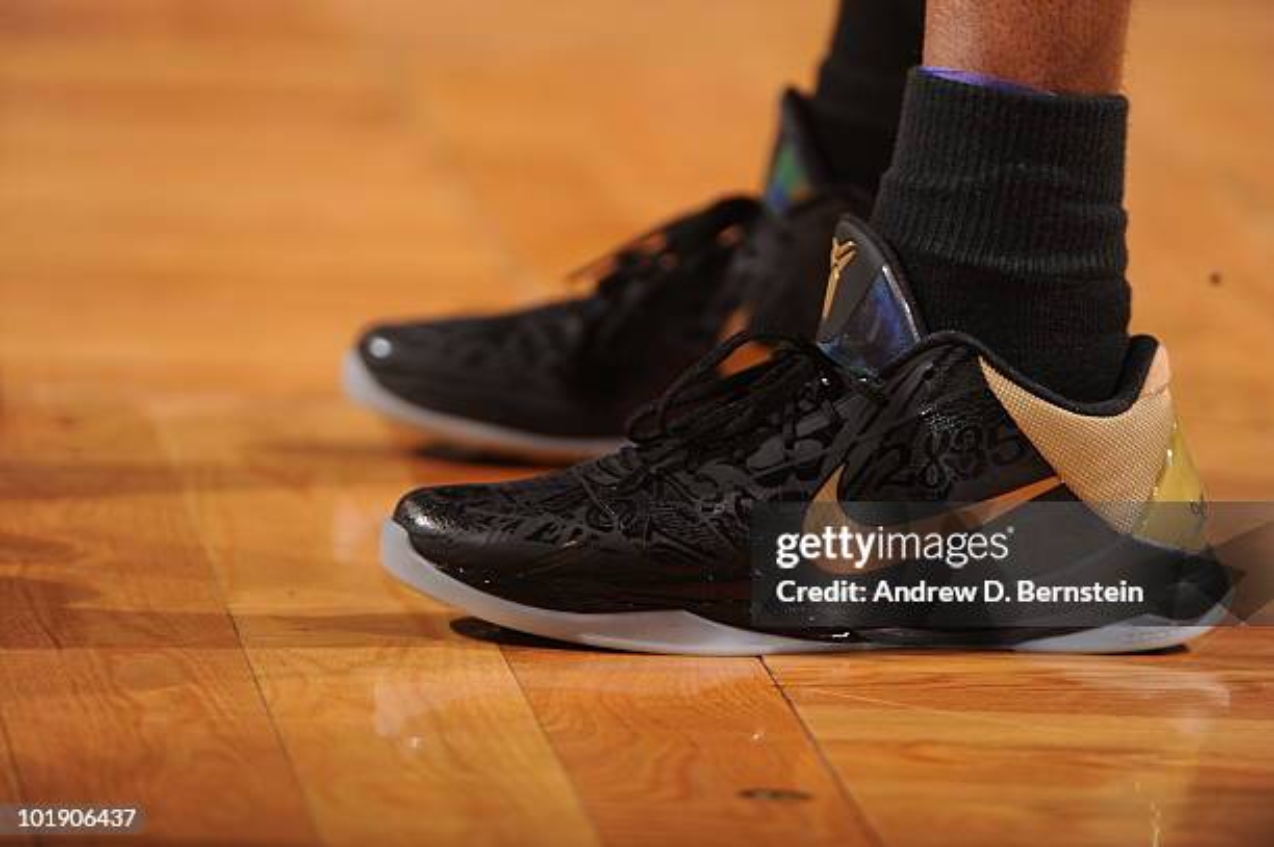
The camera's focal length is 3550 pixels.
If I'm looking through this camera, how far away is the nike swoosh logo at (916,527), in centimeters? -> 136.2 cm
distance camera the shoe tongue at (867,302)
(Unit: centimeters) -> 137.5 cm
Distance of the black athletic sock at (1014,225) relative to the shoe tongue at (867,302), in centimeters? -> 6.5 cm
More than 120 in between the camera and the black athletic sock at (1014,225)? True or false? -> false
